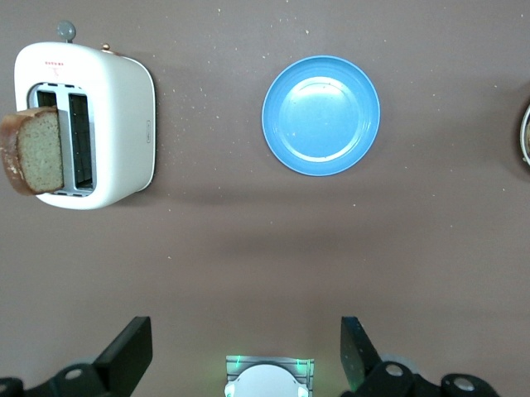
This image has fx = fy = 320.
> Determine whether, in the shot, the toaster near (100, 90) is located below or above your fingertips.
Above.
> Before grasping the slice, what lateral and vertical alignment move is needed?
27 cm to the left, 12 cm up.
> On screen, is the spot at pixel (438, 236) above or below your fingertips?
Above.
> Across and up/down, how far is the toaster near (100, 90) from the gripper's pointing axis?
21 cm to the left, 18 cm up.
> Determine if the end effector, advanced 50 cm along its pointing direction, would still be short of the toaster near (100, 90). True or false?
False.
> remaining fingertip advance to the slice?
Approx. 23 cm.
